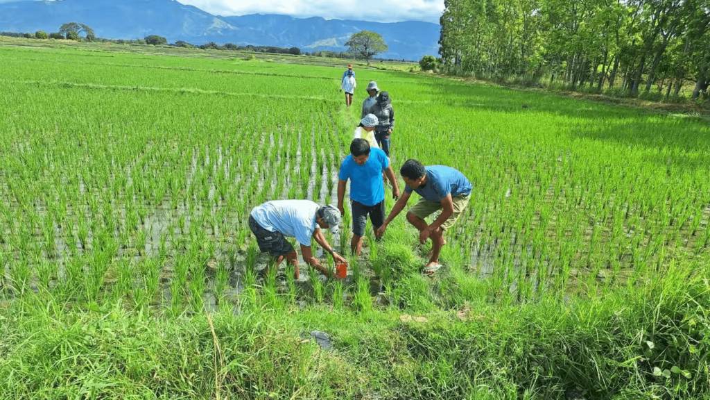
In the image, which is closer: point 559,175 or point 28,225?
point 28,225

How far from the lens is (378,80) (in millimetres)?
25672

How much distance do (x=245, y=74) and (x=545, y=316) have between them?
82.0ft

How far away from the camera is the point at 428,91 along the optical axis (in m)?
19.1

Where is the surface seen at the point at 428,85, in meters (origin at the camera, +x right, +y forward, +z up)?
(4.48, 23.23, 6.92)

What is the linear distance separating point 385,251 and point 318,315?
1164mm

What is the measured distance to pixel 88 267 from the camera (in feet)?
10.5

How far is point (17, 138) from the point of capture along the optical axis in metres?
7.09

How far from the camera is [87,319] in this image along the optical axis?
7.34ft

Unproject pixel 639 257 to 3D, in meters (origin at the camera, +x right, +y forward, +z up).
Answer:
(2.67, 3.59, -0.54)

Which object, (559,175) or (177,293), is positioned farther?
(559,175)

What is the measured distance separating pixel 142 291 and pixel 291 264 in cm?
112

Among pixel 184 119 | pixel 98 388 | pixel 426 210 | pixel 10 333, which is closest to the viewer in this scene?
pixel 98 388

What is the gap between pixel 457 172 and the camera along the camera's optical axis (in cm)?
331

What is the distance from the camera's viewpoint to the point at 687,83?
27609 millimetres

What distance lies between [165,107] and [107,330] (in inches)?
412

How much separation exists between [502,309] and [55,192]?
514 cm

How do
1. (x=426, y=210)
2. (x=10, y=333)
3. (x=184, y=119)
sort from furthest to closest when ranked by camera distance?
(x=184, y=119) > (x=426, y=210) > (x=10, y=333)

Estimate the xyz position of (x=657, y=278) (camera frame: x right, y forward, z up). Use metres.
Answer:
(1.75, 2.21, -0.45)

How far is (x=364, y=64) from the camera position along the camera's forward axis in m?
63.4

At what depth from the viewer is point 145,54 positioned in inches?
1800

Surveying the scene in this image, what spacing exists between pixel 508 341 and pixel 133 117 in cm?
993

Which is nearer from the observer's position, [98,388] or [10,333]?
[98,388]
